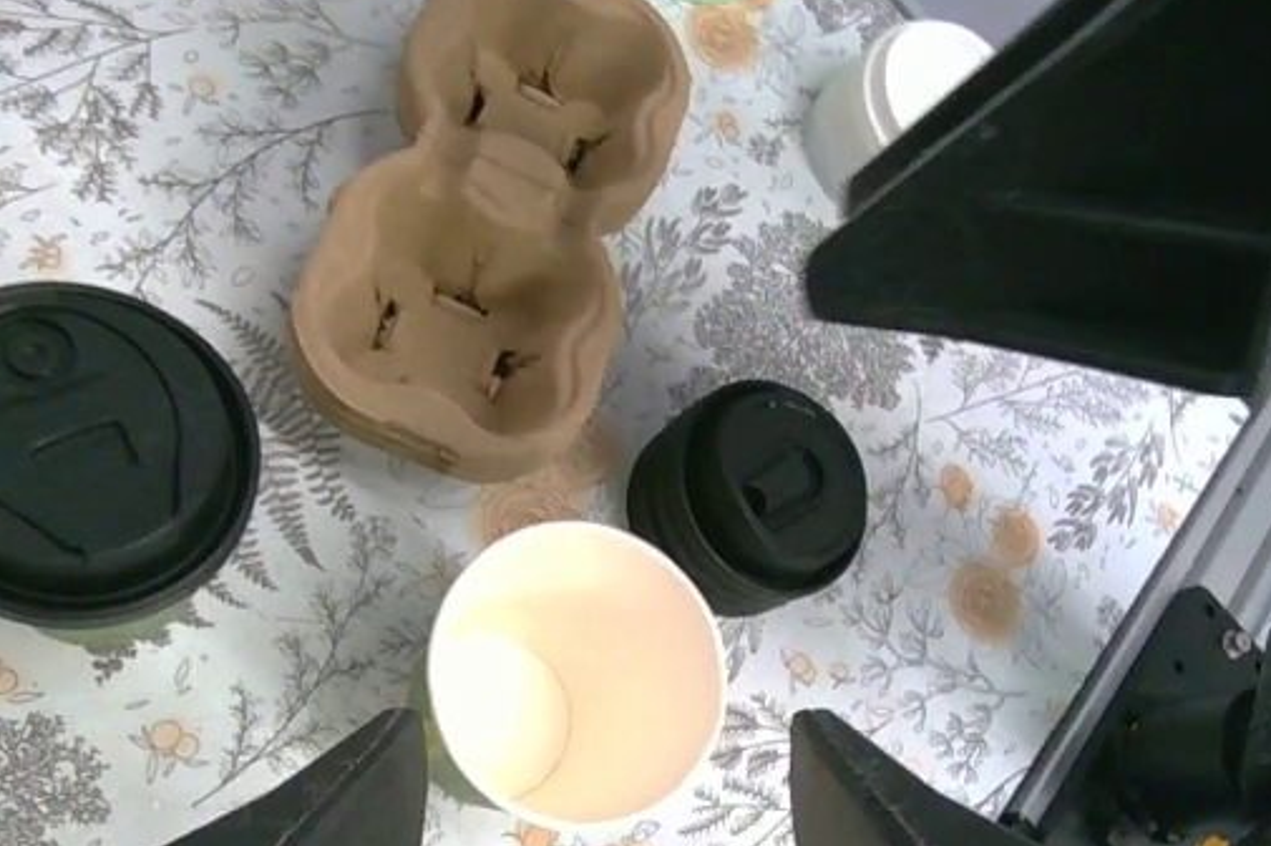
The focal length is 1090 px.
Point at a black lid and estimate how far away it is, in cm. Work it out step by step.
Pixel: (61, 429)
Endpoints: (64, 285), (64, 625)
Span in pixels = 625 − 285 = 340 px
True span ≈ 8.4 cm
Depth = focal length × true span / span in pixels = 1090 × 8.4 / 340 = 26.9 cm
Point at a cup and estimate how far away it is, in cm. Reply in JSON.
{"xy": [572, 676], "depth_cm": 39.7}
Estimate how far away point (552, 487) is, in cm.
43.7
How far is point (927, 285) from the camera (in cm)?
19.3
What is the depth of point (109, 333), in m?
0.268
